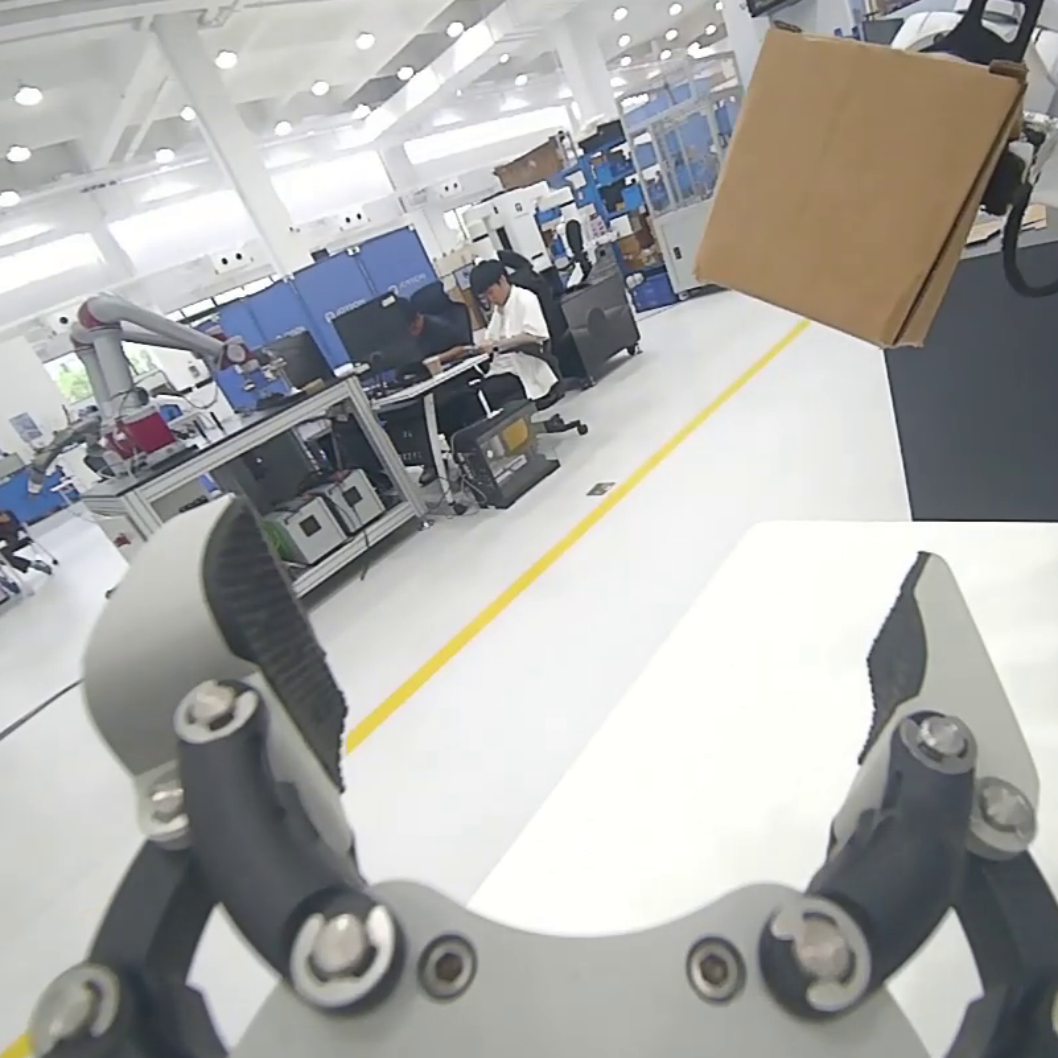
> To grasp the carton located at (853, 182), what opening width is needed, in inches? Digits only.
3.1
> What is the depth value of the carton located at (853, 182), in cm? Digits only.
19.1
